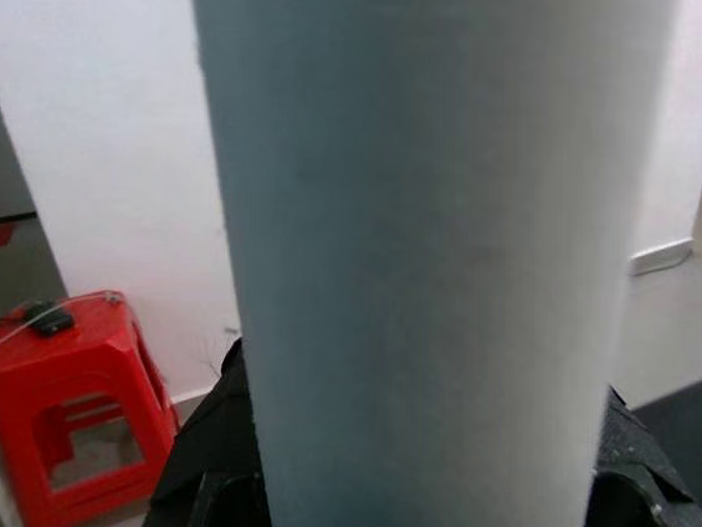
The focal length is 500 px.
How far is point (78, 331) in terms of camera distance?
0.94 m

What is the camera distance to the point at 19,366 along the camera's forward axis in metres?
0.84

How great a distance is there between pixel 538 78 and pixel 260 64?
2.5 cm

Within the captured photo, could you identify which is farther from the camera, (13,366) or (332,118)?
(13,366)

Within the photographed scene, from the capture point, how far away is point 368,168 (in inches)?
1.86

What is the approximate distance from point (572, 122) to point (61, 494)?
1151mm

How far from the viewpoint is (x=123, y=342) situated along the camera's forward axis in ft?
2.99

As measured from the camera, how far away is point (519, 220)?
0.05m

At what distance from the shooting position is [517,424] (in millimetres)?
51

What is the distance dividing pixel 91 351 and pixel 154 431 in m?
0.21

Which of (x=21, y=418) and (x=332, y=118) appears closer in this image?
(x=332, y=118)

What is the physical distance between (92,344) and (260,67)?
97.3 cm

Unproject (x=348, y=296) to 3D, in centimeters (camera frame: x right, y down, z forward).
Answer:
(0.0, 0.3, 4.9)

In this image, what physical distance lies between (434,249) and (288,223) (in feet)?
0.05

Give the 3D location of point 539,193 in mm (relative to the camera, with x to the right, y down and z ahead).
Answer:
(17, -6, 46)

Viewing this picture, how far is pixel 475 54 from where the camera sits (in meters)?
0.04

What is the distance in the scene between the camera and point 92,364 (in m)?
0.89

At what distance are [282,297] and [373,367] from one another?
1.2cm

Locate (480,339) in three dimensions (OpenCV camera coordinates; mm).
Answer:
(13, 7, 49)

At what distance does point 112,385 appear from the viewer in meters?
0.91

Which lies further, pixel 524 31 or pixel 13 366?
pixel 13 366
